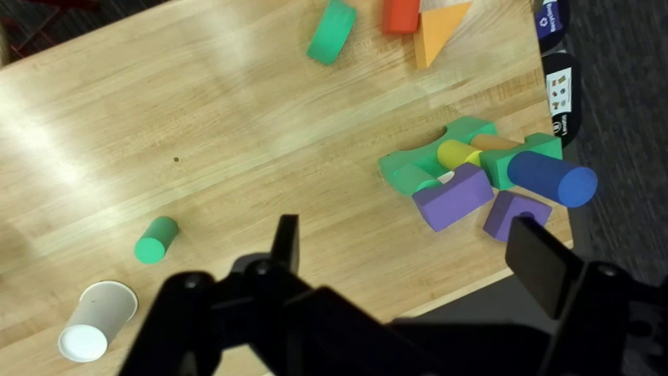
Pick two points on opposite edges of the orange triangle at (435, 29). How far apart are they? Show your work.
Actual span ≈ 4.7 cm
Edges: (420, 18), (448, 38)
Span in pixels = sqrt((448 - 420)^2 + (38 - 18)^2) = 34 px
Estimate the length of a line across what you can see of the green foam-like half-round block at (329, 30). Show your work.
Actual span ≈ 3.8 cm
Edges: (318, 26), (346, 38)
Span in pixels = sqrt((346 - 318)^2 + (38 - 26)^2) = 30 px
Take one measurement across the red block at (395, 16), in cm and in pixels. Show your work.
Actual span ≈ 4.5 cm
Edges: (383, 16), (418, 16)
Span in pixels = 418 - 383 = 35 px
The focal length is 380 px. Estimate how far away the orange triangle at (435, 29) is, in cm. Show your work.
Depth = focal length * actual span / span in pixels = 380 * 4.7 / 34 = 52.5 cm
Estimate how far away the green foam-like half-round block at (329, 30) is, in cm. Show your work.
Depth = focal length * actual span / span in pixels = 380 * 3.8 / 30 = 48.1 cm
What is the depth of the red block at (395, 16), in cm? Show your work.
Depth = focal length * actual span / span in pixels = 380 * 4.5 / 35 = 48.9 cm
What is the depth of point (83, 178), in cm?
51.9
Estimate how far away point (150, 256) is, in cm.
48.6
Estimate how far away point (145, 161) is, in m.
0.526
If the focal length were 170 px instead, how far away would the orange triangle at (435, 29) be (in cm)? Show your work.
Depth = focal length * actual span / span in pixels = 170 * 4.7 / 34 = 23.5 cm
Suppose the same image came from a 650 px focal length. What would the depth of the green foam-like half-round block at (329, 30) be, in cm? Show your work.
Depth = focal length * actual span / span in pixels = 650 * 3.8 / 30 = 82.3 cm
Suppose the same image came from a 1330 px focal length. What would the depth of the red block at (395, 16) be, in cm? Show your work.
Depth = focal length * actual span / span in pixels = 1330 * 4.5 / 35 = 171.0 cm
